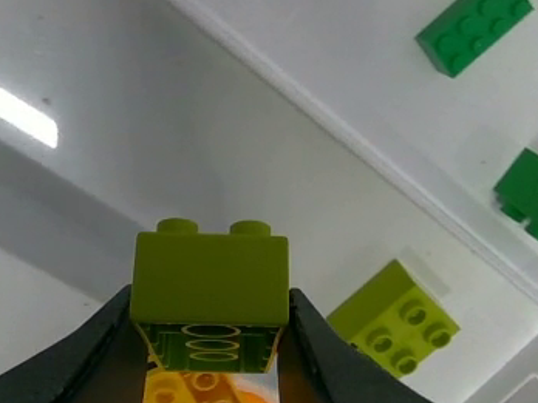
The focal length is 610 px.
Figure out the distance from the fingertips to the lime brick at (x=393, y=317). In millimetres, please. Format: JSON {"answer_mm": 98}
